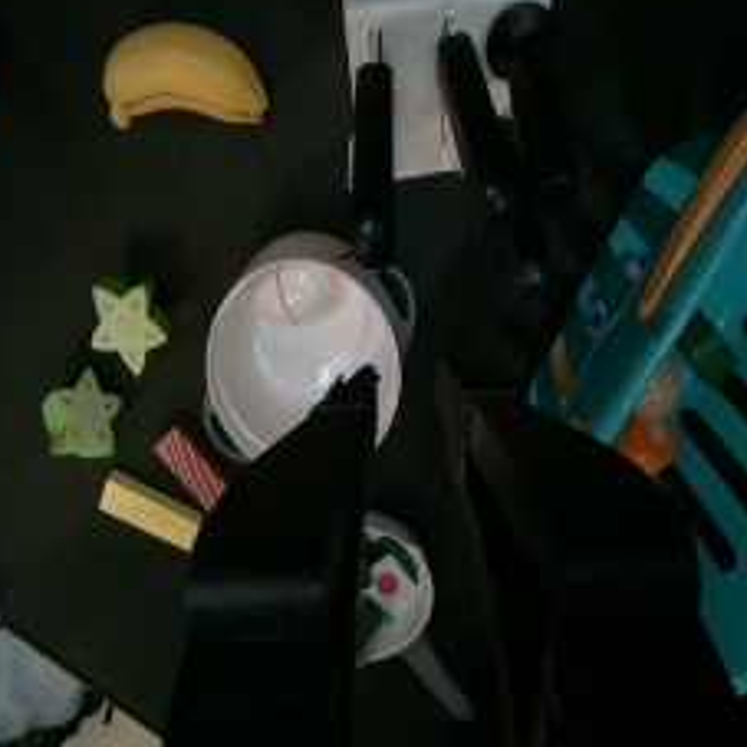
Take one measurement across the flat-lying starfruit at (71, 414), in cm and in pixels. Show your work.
Real span ≈ 4.8 cm
Opposite edges: (44, 414), (116, 414)
Apparent span = 116 - 44 = 72 px
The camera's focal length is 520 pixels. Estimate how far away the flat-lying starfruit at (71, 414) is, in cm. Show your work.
Depth = focal length × real span / apparent span = 520 × 4.8 / 72 = 34.7 cm
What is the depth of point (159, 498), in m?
0.389
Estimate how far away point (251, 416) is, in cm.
33.9
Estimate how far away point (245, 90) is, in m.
0.271
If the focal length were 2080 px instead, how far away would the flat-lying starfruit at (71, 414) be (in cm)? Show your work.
Depth = focal length × real span / apparent span = 2080 × 4.8 / 72 = 138.7 cm
